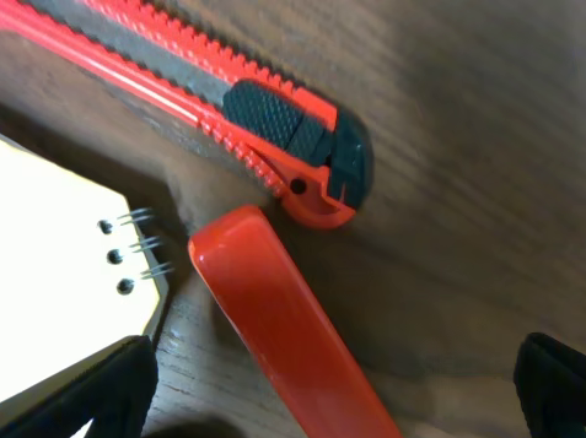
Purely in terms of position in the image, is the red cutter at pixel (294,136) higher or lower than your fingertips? higher
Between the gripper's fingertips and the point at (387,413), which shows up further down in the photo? the point at (387,413)
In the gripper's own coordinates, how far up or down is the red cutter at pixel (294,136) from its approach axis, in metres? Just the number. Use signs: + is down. -0.043
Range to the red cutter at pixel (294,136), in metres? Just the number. 0.123
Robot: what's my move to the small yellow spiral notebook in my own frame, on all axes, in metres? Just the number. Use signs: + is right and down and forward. -0.070, -0.013, 0.012
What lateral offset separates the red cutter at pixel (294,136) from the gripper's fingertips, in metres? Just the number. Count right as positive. -0.012
